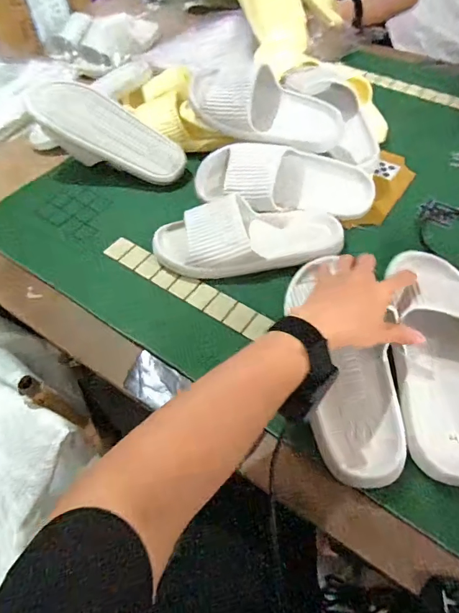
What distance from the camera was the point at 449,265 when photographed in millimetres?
545

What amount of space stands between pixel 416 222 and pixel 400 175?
0.380 ft

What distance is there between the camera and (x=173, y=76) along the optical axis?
79.9cm

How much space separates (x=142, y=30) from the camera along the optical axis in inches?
37.99

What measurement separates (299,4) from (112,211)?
602mm

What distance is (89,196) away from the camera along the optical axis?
668mm

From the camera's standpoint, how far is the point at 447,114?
0.788m

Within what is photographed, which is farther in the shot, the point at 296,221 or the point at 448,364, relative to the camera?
the point at 296,221

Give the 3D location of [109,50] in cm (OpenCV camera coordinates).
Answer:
(-25.6, -54.8, 91.9)

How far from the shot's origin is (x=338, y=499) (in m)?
0.401

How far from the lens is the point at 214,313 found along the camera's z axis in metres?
0.541

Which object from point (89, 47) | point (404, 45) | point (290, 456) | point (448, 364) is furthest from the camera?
point (404, 45)

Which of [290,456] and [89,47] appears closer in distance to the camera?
[290,456]

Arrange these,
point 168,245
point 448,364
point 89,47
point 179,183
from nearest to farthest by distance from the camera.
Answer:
point 448,364 → point 168,245 → point 179,183 → point 89,47

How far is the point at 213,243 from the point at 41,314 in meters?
0.247

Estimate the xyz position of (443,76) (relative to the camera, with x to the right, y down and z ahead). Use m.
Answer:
(0.481, -0.514, 0.934)

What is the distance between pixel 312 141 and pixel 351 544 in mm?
537

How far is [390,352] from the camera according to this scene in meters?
0.474

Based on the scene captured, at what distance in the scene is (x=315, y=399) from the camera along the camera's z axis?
401 mm

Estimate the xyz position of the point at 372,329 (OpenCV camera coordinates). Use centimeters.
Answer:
(14.7, 2.3, 42.3)

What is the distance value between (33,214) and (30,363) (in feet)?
0.741

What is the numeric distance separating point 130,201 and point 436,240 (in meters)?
0.465
